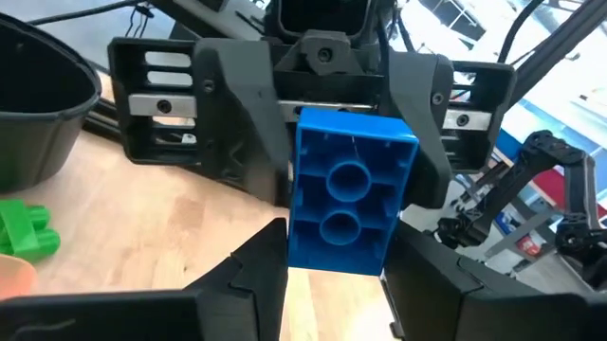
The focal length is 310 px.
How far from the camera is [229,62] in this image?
11.8cm

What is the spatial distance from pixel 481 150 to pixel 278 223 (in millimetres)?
125

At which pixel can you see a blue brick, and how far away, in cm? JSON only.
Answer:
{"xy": [346, 189], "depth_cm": 8.8}

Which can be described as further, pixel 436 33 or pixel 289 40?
pixel 436 33

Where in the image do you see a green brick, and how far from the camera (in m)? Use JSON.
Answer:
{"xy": [24, 232], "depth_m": 0.290}

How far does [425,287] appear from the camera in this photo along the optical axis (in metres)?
0.07

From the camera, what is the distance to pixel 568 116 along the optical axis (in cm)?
423.6

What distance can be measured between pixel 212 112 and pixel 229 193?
16.90 inches

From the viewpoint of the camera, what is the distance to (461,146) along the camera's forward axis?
0.17 m

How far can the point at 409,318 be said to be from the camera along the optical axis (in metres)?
0.08

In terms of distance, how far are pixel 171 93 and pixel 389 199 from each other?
11.0 centimetres

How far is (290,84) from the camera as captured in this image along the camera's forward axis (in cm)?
14.5

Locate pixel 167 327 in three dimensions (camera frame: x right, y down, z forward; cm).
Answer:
(-1.6, 1.8, 3.6)

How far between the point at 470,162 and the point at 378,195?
106mm

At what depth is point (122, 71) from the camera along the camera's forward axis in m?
0.13

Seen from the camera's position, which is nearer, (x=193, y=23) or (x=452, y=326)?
(x=452, y=326)

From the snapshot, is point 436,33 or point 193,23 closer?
point 193,23

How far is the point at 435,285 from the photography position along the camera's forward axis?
6.8 cm

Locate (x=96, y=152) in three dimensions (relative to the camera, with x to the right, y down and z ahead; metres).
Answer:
(-0.304, -0.031, 0.441)
